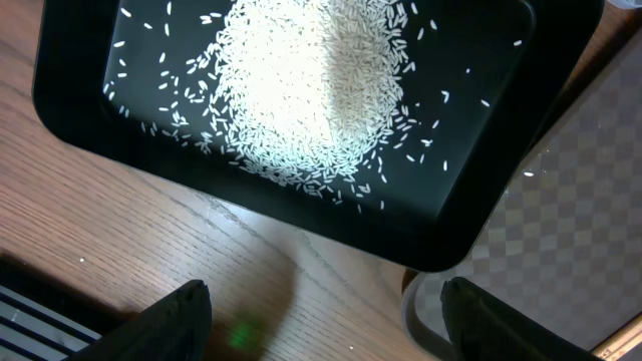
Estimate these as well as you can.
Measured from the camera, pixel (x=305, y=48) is twenty centimetres away.
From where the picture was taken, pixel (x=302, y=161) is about twenty-three centimetres away.
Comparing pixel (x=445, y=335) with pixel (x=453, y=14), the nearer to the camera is pixel (x=453, y=14).
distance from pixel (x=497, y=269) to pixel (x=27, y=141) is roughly thirty-five centimetres
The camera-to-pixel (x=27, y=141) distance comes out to twenty-three centimetres.
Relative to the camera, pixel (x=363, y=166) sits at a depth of twenty-three centimetres.
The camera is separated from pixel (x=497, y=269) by twenty-five centimetres.
